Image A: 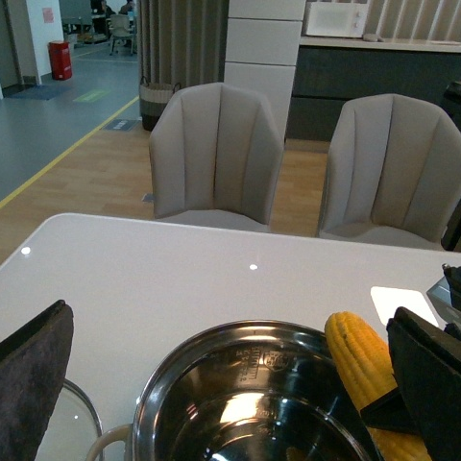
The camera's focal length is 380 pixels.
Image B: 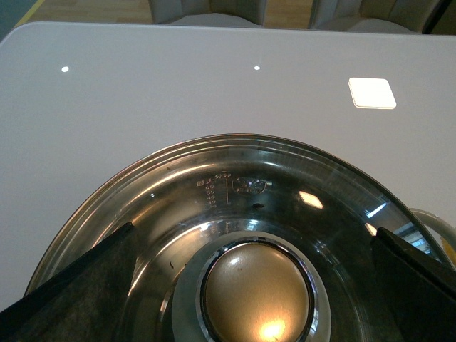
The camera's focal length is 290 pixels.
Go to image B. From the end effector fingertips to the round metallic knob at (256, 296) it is 0.02 metres.
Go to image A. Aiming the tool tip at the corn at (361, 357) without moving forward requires 0.12 metres right and 0.15 metres down.
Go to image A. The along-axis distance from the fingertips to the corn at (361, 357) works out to 0.12 metres.
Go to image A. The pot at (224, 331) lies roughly 0.29 metres from the fingertips.
